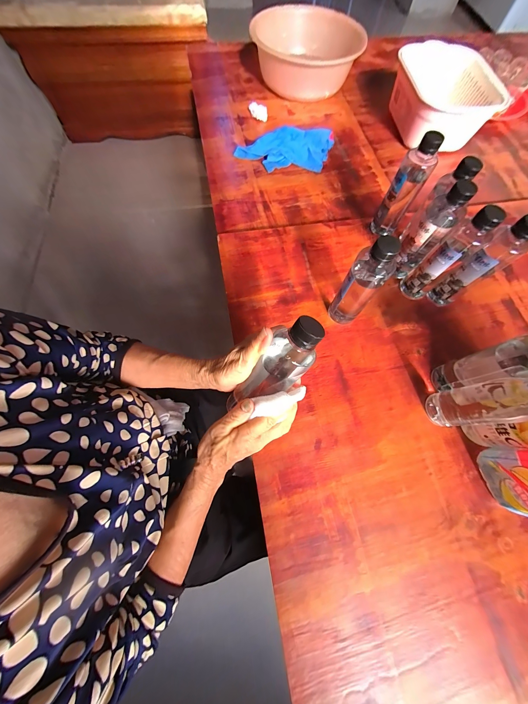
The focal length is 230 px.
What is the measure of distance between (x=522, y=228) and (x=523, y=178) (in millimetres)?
566

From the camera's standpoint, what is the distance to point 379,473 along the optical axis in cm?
36.6

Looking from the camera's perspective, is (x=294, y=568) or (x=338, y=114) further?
(x=338, y=114)

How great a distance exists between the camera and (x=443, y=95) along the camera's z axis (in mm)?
631

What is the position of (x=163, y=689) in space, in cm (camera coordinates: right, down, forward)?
(-38.5, 130.1, 90.3)

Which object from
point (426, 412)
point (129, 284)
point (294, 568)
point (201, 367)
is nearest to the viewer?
point (201, 367)

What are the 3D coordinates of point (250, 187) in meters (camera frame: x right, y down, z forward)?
(-0.034, -0.419, 0.596)

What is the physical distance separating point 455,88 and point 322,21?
0.467m

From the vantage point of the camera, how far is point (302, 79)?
0.679m

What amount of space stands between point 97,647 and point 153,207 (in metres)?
2.119

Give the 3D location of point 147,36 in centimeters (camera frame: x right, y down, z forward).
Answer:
(-53.5, -144.8, 107.6)

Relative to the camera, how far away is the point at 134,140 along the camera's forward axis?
1.432 m

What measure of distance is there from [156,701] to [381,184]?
6.284 feet

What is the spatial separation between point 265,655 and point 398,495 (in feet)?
3.617

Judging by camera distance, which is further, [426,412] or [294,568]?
[426,412]

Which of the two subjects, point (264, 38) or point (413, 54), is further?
point (264, 38)

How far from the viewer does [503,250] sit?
0.350 m

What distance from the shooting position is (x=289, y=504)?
1.143 feet

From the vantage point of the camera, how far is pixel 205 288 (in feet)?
3.475

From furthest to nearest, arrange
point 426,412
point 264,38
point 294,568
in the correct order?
point 264,38
point 426,412
point 294,568

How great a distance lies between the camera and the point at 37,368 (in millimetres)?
227

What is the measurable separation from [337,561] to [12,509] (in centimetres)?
36.8

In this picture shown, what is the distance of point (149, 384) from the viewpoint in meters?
0.338
